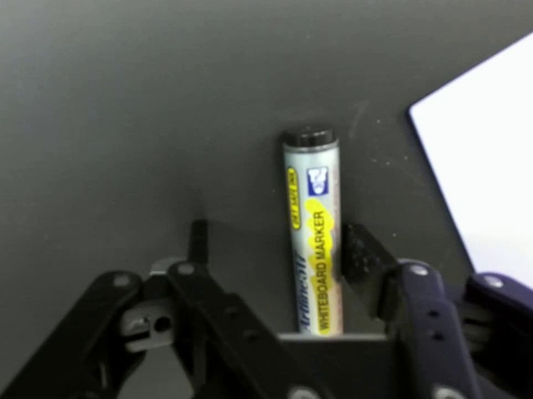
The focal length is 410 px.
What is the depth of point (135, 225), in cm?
16.5
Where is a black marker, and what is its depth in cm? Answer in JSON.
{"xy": [317, 238], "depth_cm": 15.0}
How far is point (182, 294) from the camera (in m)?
0.110
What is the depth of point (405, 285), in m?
0.115
